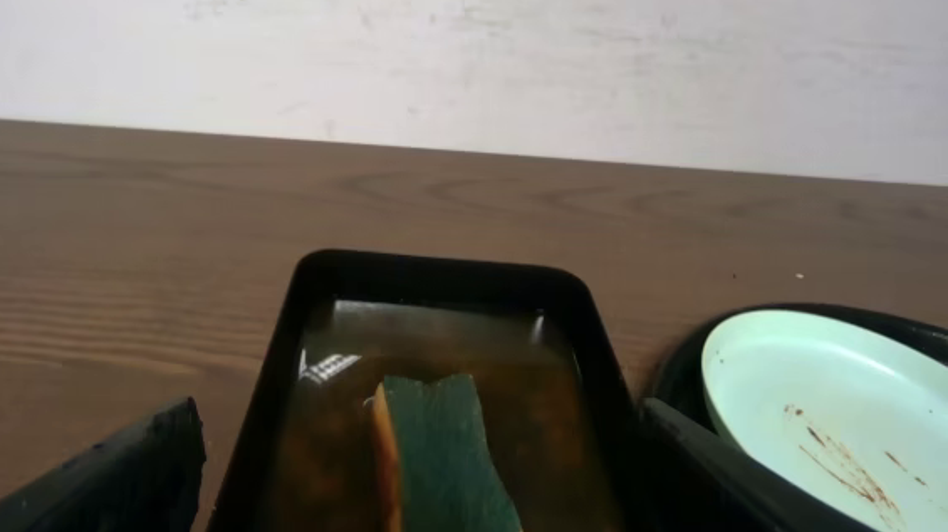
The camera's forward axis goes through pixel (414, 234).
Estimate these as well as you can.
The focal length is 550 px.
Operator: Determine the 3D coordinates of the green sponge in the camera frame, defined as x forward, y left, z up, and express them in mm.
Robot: (228, -13, -112)
